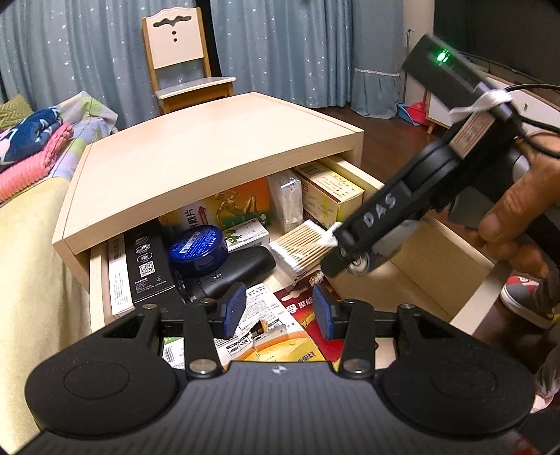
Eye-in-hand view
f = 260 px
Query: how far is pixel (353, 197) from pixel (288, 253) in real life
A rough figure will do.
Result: It's about 4 in.
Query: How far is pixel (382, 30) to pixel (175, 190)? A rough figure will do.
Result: Around 81 in, point to point.
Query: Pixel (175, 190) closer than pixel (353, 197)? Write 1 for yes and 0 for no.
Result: 1
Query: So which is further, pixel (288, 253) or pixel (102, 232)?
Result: Farther: pixel (288, 253)
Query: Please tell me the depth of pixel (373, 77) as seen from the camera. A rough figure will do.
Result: 67 in, roughly.
